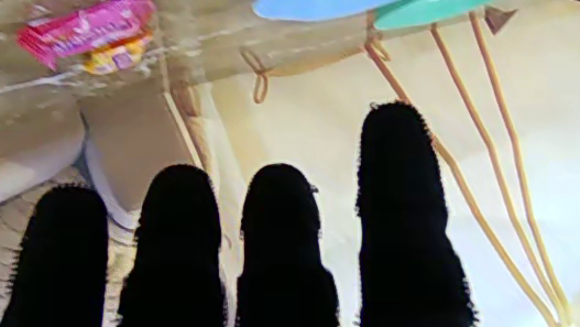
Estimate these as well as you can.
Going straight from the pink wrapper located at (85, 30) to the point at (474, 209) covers 54.0 cm.
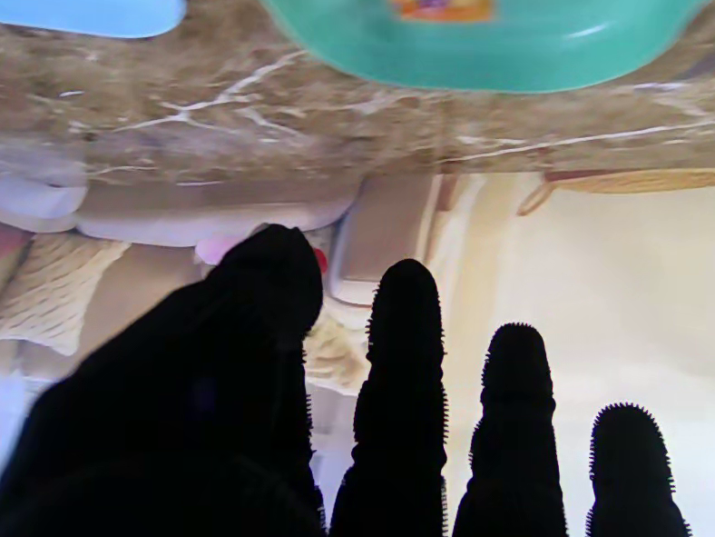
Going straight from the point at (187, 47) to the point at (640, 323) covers 31.2 cm.
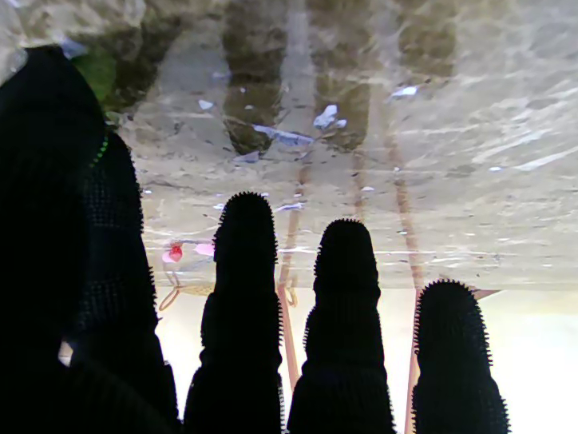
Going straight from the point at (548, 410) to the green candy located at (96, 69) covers 50.8 cm.
